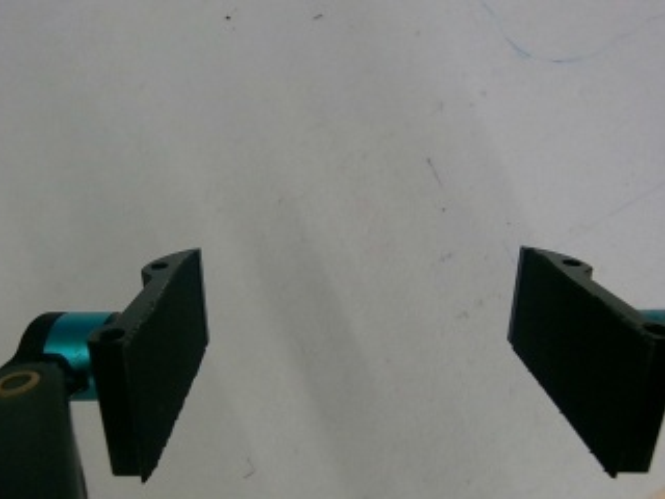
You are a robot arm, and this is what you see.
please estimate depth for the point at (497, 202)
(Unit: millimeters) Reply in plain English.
Somewhere near 218 mm.
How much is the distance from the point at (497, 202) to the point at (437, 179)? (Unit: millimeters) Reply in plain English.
About 31 mm.
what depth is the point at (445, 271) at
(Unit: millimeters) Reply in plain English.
The depth is 213 mm.
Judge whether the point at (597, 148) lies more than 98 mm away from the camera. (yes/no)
Yes
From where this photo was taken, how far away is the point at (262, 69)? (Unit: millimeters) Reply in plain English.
207 mm from the camera.
